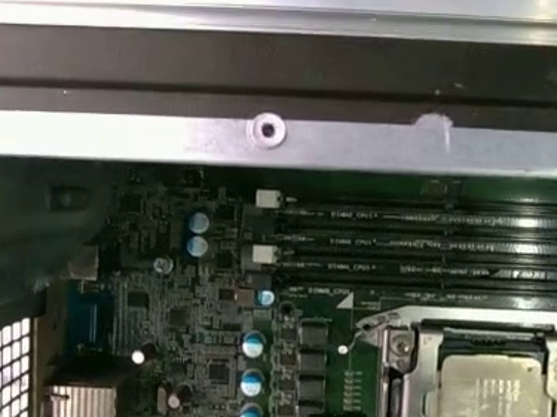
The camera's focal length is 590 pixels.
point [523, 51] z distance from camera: 3.2 inches
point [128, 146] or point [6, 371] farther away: Point [6, 371]
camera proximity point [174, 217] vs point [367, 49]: Point [367, 49]
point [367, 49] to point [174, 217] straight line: 6.5 inches
